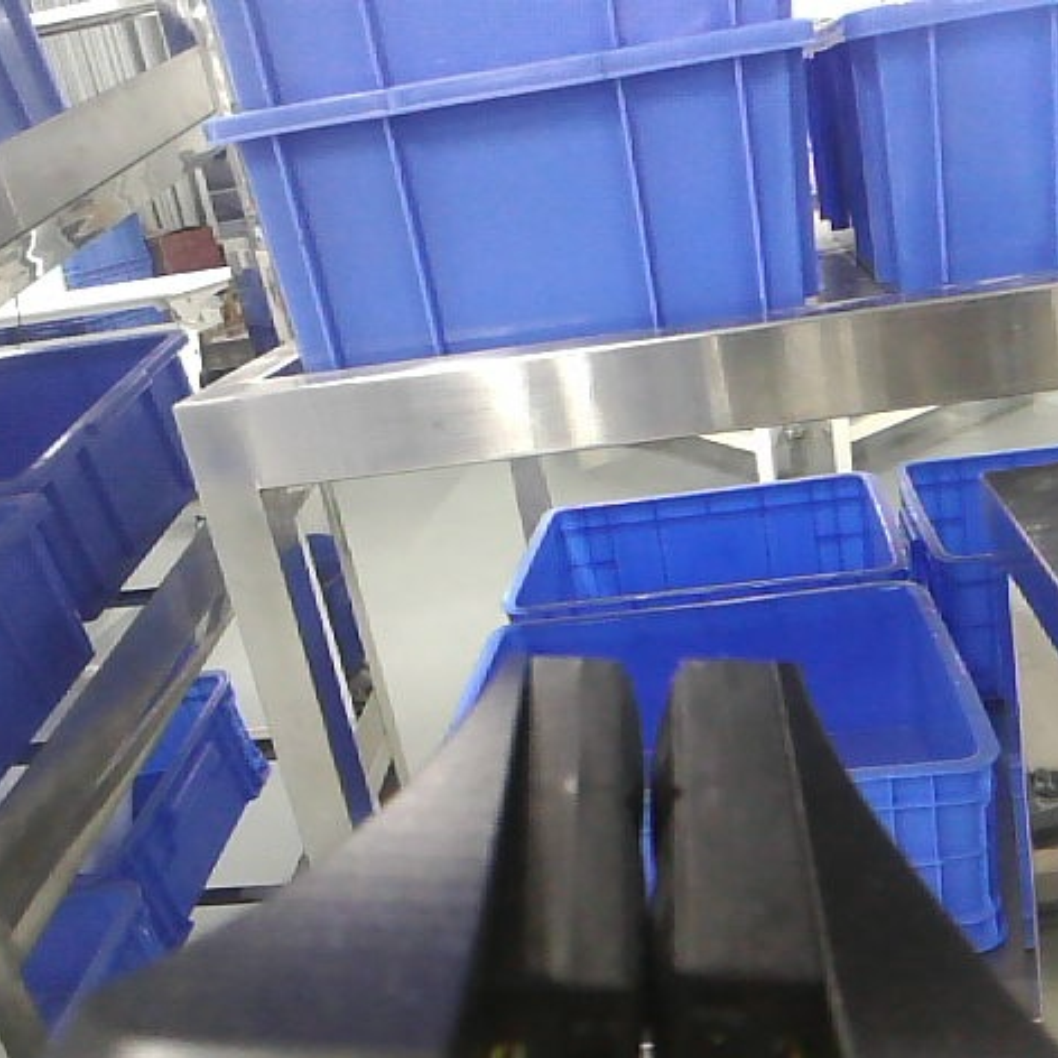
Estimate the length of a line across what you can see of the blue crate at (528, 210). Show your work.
Physical span ~ 31.6 cm
Edges: (273, 254), (805, 163)
Apparent span = sqrt((805 - 273)**2 + (254 - 163)**2) = 540 px
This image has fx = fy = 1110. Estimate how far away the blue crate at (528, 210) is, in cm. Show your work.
Distance from the camera = focal length * physical span / apparent span = 1110 * 31.6 / 540 = 65.0 cm
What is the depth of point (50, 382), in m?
1.22
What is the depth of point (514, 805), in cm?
9.0
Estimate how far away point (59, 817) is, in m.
0.89
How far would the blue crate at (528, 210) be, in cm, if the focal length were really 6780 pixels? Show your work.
Distance from the camera = focal length * physical span / apparent span = 6780 * 31.6 / 540 = 396.8 cm
